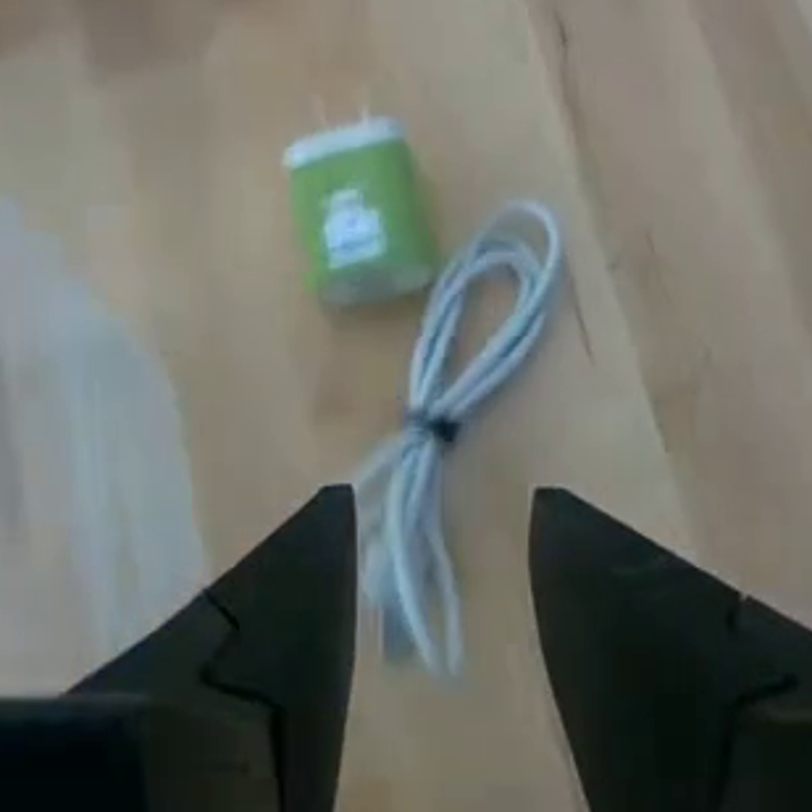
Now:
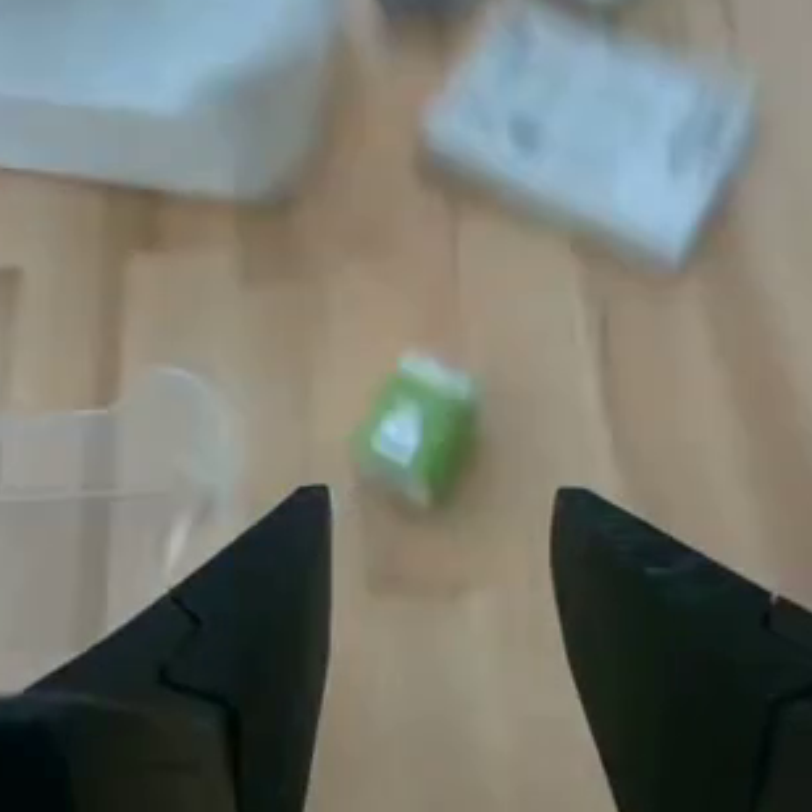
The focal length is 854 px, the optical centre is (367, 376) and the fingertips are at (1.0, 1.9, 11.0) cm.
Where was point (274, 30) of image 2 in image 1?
out of view
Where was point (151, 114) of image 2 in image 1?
out of view
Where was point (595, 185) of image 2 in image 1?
out of view
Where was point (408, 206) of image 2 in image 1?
out of view
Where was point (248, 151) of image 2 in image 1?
out of view
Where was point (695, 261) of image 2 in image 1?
out of view
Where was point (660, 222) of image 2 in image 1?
out of view
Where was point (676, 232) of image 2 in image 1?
out of view
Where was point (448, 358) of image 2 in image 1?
[371, 106]
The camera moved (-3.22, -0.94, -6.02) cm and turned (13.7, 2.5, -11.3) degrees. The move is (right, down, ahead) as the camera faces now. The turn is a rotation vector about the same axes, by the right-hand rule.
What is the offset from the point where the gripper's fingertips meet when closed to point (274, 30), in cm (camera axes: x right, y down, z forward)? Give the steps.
Same point in image 1: out of view, so can't triangulate
Depth by eye ≈ 28.5 cm
Right of the camera = (x - centre x) · depth / focal length = (274 - 367) · 28.5 / 854 = -3.1 cm
Down from the camera = (y - centre y) · depth / focal length = (30 - 376) · 28.5 / 854 = -11.5 cm
From the fingertips = (right, down, depth) - fingertips = (-3.1, -11.5, 28.5) - (1.0, 1.9, 11.0) = (-4.1, -13.4, 17.5) cm
Between the fingers? no
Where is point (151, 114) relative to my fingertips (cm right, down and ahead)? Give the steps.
Same point in image 1: out of view, so can't triangulate
Depth by eye ≈ 30.8 cm
Right of the camera = (x - centre x) · depth / focal length = (151 - 367) · 30.8 / 854 = -7.8 cm
Down from the camera = (y - centre y) · depth / focal length = (114 - 376) · 30.8 / 854 = -9.4 cm
From the fingertips = (right, down, depth) - fingertips = (-7.8, -9.4, 30.8) - (1.0, 1.9, 11.0) = (-8.8, -11.3, 19.8) cm
Between the fingers? no
